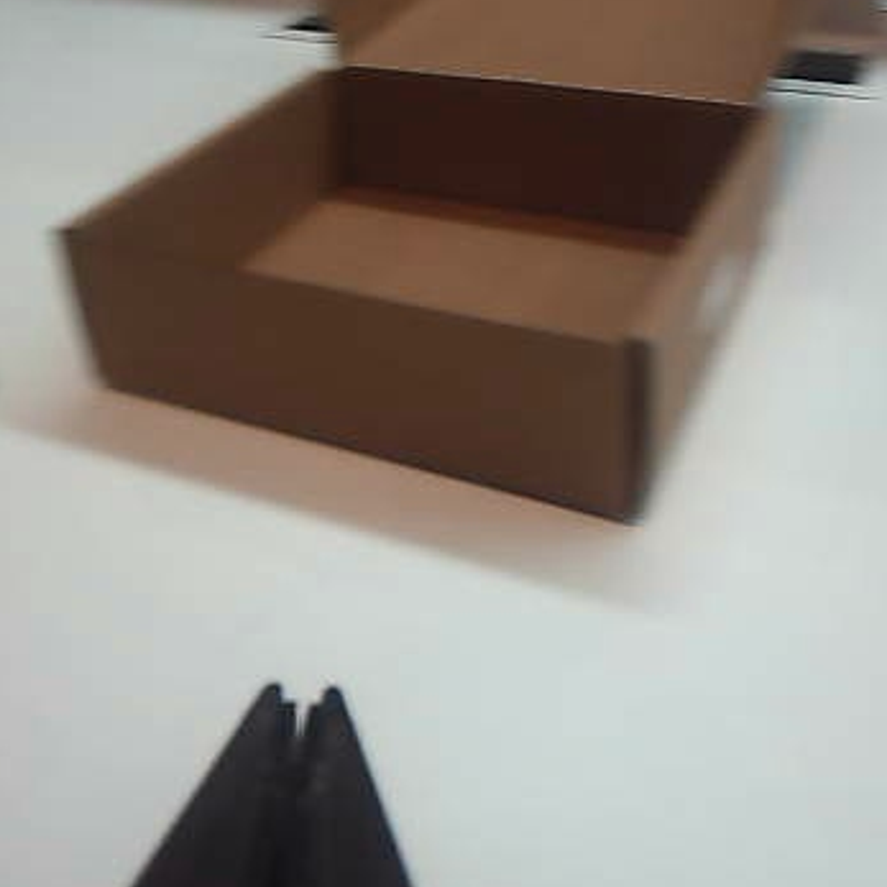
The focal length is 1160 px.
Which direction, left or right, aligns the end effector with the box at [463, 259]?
right
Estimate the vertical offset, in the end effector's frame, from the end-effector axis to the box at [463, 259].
down: 16.3 cm
